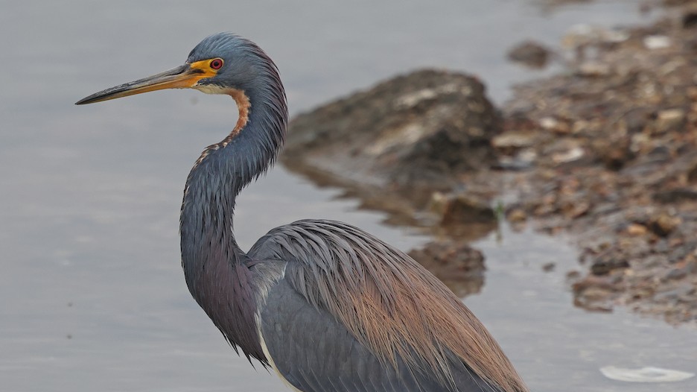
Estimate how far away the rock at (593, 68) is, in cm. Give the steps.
Edge pixels: (576, 69), (610, 71)
True size ≈ 35.9 cm
Size in the image = √((610 - 576)² + (71 - 69)²) = 34 px
Focal length ≈ 1460 px
Distance from the camera = focal length · true size / size in the image = 1460 · 35.9 / 34 = 1541.6 cm
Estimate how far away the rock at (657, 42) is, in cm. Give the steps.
Edge pixels: (643, 43), (671, 40)
True size ≈ 31.3 cm
Size in the image = √((671 - 643)² + (43 - 40)²) = 28 px
Distance from the camera = focal length · true size / size in the image = 1460 · 31.3 / 28 = 1632.1 cm
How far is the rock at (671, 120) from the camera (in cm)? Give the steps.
Edge pixels: (653, 123), (685, 117)
True size ≈ 27.9 cm
Size in the image = √((685 - 653)² + (123 - 117)²) = 33 px
Distance from the camera = focal length · true size / size in the image = 1460 · 27.9 / 33 = 1234.4 cm
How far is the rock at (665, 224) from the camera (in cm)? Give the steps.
Edge pixels: (645, 224), (679, 224)
True size ≈ 25.4 cm
Size in the image = 679 - 645 = 34 px
Distance from the camera = focal length · true size / size in the image = 1460 · 25.4 / 34 = 1090.7 cm
